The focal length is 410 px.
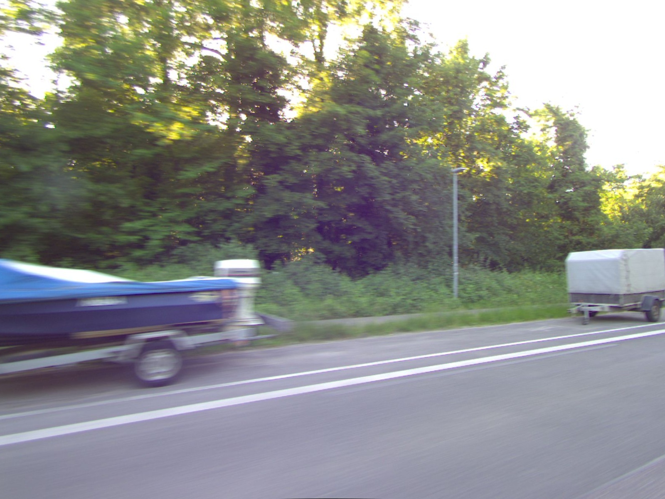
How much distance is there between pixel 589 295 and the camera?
38.6 feet

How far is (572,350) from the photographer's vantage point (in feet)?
23.3

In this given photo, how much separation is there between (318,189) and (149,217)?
8.83 metres

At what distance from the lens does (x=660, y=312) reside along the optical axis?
42.5 ft

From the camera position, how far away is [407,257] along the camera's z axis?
63.0 ft

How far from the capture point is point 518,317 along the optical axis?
11.8 m

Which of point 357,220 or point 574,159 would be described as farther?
point 574,159

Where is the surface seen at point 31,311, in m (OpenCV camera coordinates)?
(-3.45, 0.68, 4.70)

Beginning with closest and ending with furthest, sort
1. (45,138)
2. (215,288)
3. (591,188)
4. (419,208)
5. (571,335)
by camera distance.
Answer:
(215,288)
(571,335)
(45,138)
(419,208)
(591,188)

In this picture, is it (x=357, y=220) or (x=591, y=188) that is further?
(x=591, y=188)

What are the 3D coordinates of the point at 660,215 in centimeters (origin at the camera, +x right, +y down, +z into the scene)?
(2889, -291, 3606)

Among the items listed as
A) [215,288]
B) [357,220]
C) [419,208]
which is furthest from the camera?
[419,208]

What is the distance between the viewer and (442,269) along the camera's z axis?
1869cm

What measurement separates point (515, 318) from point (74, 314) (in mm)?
10823

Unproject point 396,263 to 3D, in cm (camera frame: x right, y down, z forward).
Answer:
(283, 60, 1819)

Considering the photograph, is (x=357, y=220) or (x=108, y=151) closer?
(x=108, y=151)

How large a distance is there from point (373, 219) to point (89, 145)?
38.8 ft

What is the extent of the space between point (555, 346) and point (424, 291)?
847 centimetres

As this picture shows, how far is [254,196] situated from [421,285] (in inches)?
321

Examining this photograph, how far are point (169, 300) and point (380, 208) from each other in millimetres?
16323

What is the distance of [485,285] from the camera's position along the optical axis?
58.4 ft

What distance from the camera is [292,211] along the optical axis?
18608mm

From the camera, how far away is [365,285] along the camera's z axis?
15.0 m
